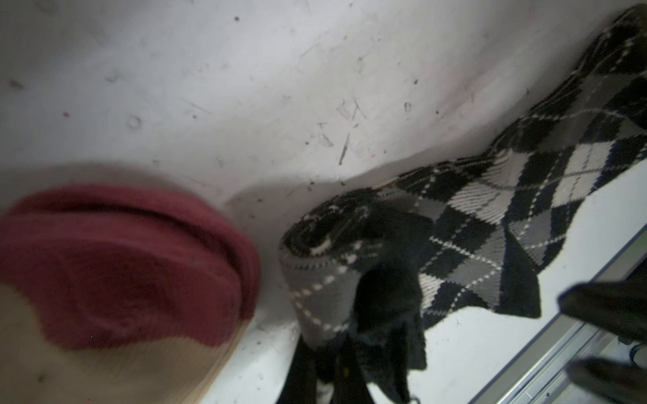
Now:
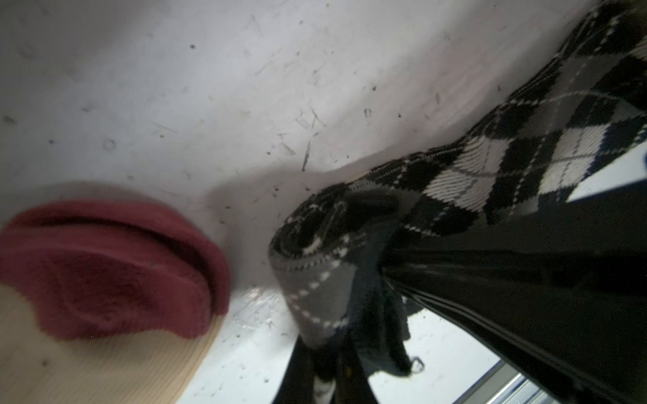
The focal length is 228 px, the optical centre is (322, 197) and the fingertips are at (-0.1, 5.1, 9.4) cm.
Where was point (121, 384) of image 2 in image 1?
[130, 399]
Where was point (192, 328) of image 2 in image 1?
[218, 334]
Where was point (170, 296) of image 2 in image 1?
[196, 298]
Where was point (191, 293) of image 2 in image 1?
[225, 295]
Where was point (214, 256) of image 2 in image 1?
[248, 253]
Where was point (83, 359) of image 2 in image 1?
[91, 372]
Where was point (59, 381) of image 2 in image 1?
[58, 399]
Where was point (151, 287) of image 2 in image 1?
[176, 287]
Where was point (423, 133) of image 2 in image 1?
[457, 131]
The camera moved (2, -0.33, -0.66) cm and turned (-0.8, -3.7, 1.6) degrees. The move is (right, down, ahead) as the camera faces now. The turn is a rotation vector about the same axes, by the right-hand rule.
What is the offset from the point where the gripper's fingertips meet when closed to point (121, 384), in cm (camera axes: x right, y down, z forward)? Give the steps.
Same point in image 1: (130, 399)
Lens distortion: small
Without the rotation = (130, 399) rotated by (0.8, 3.7, -1.6) degrees = (161, 389)
Disparity in x = 161 - 121 = 40 px
Pixels from centre = 161 - 322 = -161 px
Depth = (focal length * move right - pixels from centre * move ahead) / disparity = (228 * 2 - (-161) * (-0.66)) / 40 = (456 - 106.26) / 40 = 349.74 / 40 = 8.7 cm
Right of the camera: about -7.8 cm
Down from the camera: about 6.8 cm
From the fingertips = (right, down, depth) - fingertips = (-7.8, 6.8, 8.7) - (-0.1, 5.1, 9.4) = (-7.7, 1.7, -0.7) cm
If I closed now, would that point be between the fingertips? no
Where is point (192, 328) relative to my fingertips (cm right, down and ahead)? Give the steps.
Same point in image 1: (218, 334)
Lens distortion: small
Without the rotation = (218, 334) rotated by (0.8, 3.7, -1.6) degrees = (240, 329)
Disparity in x = 240 - 192 = 48 px
Pixels from centre = 240 - 322 = -82 px
Depth = (focal length * move right - pixels from centre * move ahead) / disparity = (228 * 2 - (-82) * (-0.66)) / 48 = (456 - 54.12) / 48 = 401.88 / 48 = 8.4 cm
Right of the camera: about -4.8 cm
Down from the camera: about 4.5 cm
From the fingertips = (right, down, depth) - fingertips = (-4.8, 4.5, 8.4) - (-0.1, 5.1, 9.4) = (-4.7, -0.6, -1.0) cm
If I closed now, would that point be between the fingertips? maybe
